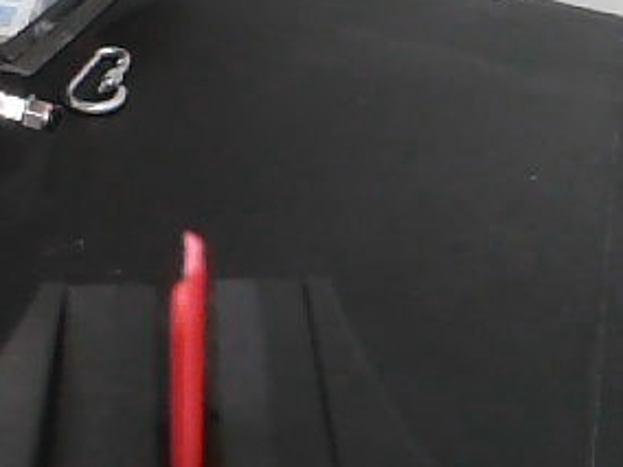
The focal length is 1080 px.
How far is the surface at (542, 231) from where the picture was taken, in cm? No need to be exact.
69 cm
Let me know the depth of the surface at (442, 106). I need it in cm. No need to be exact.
81 cm
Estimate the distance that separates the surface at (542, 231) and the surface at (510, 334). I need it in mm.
109 mm
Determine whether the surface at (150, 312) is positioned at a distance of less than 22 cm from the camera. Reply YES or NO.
YES
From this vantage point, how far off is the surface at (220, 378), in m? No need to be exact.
0.10 m
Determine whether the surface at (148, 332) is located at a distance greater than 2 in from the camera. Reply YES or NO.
YES
